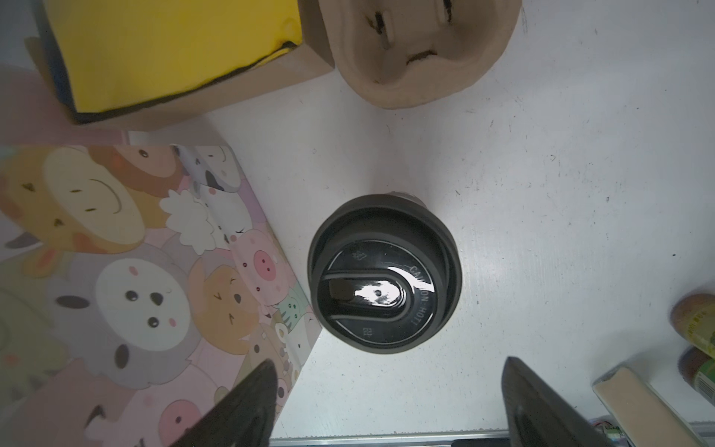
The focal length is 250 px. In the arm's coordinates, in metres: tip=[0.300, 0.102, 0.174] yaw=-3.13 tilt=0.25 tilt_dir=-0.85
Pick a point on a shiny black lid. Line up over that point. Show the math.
Shiny black lid: at (384, 274)
Spot straight below the gripper: (388, 314)
Gap right in the picture ≈ -0.002 m
Gap up in the picture ≈ 0.022 m
Picture right, in the arm's axes = (cos(yaw), sin(yaw)) = (cos(-3.13), sin(-3.13)) = (-1.000, -0.012)
Picture up, in the arm's axes = (-sin(yaw), cos(yaw)) = (0.012, -1.000)
Move = gap right * picture right + gap up * picture up = -0.002 * (-1.000, -0.012) + 0.022 * (0.012, -1.000) = (0.002, -0.022) m
New position = tip + move = (0.300, 0.102) + (0.002, -0.022) = (0.302, 0.080) m
Length of the move = sqrt(0.002^2 + (-0.022)^2) = 0.022 m
Lined up to begin with (within 0.02 m)? 0.022 >= 0.02, so no
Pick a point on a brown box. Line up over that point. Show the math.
Brown box: at (174, 51)
Spot straight below the gripper: (388, 314)
Gap right in the picture ≈ -0.168 m
Gap up in the picture ≈ 0.145 m
Picture right, in the arm's axes = (cos(yaw), sin(yaw)) = (cos(-3.13), sin(-3.13)) = (-1.000, -0.012)
Picture up, in the arm's axes = (-sin(yaw), cos(yaw)) = (0.012, -1.000)
Move = gap right * picture right + gap up * picture up = -0.168 * (-1.000, -0.012) + 0.145 * (0.012, -1.000) = (0.170, -0.143) m
New position = tip + move = (0.300, 0.102) + (0.170, -0.143) = (0.470, -0.041) m
Length of the move = sqrt(0.170^2 + (-0.143)^2) = 0.222 m
Lined up to begin with (within 0.02 m)? 0.222 >= 0.02, so no
